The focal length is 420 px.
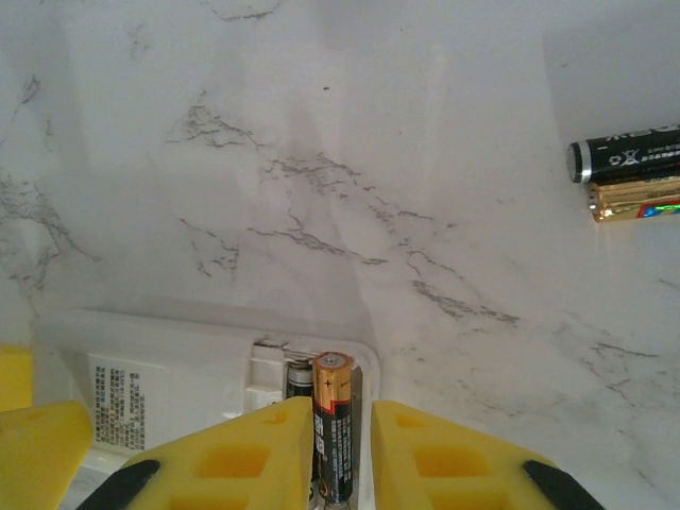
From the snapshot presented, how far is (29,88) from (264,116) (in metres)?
0.113

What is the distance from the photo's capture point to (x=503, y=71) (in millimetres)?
111

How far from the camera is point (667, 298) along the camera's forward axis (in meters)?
0.100

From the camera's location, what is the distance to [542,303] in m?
0.110

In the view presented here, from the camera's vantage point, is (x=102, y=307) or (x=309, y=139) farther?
(x=102, y=307)

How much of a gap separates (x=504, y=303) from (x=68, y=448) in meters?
0.135

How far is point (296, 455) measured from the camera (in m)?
0.068

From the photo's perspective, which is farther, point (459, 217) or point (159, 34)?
point (159, 34)

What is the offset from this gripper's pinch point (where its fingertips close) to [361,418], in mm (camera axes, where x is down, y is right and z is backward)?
(12, 6, -32)

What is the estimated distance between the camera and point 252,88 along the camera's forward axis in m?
0.137

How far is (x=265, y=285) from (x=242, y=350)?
0.023m

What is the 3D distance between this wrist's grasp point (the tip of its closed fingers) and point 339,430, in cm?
2.0

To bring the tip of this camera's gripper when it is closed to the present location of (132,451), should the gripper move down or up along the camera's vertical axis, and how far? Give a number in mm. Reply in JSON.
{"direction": "down", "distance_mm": 26}

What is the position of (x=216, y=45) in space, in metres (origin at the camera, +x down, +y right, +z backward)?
(-0.072, -0.042, -0.141)

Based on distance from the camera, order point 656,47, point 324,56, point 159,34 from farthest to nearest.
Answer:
point 159,34 > point 324,56 > point 656,47

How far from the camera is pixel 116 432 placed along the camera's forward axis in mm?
136

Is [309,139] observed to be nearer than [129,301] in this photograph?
Yes

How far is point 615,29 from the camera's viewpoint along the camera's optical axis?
0.102m

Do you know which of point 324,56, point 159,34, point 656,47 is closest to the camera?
point 656,47

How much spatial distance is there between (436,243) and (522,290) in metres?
0.026

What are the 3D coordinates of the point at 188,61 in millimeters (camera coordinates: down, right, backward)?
(-69, -53, -145)

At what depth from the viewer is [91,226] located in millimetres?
162

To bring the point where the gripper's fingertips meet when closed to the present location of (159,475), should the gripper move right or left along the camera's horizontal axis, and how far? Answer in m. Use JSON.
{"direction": "left", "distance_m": 0.026}

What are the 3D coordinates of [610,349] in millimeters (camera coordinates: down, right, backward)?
(23, 68, -105)

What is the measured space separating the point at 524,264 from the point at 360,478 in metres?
0.079

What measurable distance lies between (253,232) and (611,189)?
0.101m

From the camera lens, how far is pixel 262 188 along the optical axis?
0.447ft
